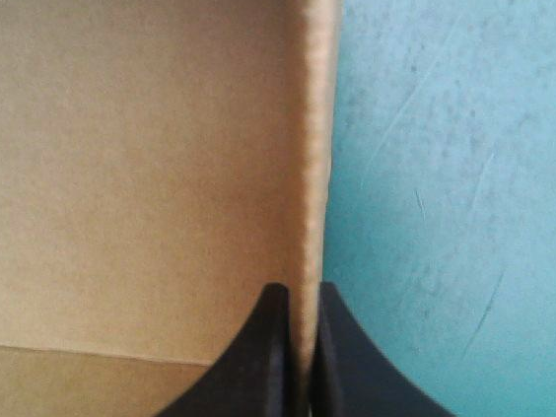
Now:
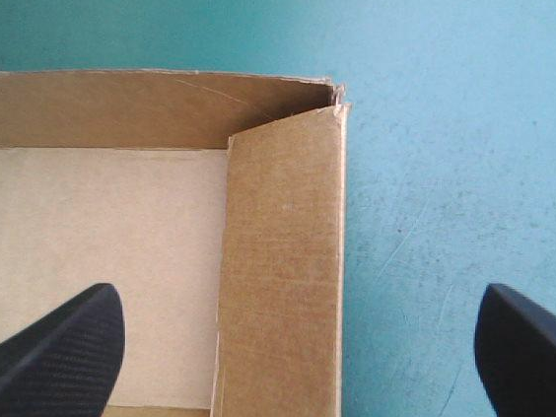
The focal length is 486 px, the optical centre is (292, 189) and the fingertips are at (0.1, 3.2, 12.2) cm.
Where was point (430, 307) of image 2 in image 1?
[459, 186]
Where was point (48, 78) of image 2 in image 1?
out of view
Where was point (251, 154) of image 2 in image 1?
out of view
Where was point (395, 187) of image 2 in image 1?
out of view
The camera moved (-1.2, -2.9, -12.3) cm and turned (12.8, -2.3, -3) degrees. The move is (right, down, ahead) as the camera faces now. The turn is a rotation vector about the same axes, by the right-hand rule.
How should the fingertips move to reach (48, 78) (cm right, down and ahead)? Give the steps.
Match in image 1: out of view, so can't triangulate
Depth ≈ 24.9 cm
Right of the camera = (x - centre x) × depth / focal length = (48 - 292) × 24.9 / 486 = -12.5 cm
Down from the camera = (y - centre y) × depth / focal length = (78 - 189) × 24.9 / 486 = -5.7 cm
From the fingertips = (right, down, depth) - fingertips = (-12.5, -5.7, 24.9) - (0.1, 3.2, 12.2) = (-12.6, -8.9, 12.7) cm
If I closed now, would that point be between the fingertips? no
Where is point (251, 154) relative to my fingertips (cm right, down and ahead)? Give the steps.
Match in image 1: out of view, so can't triangulate
Depth ≈ 29.0 cm
Right of the camera = (x - centre x) × depth / focal length = (251 - 292) × 29.0 / 486 = -2.4 cm
Down from the camera = (y - centre y) × depth / focal length = (154 - 189) × 29.0 / 486 = -2.1 cm
From the fingertips = (right, down, depth) - fingertips = (-2.4, -2.1, 29.0) - (0.1, 3.2, 12.2) = (-2.5, -5.3, 16.8) cm
If I closed now, would that point be between the fingertips? no
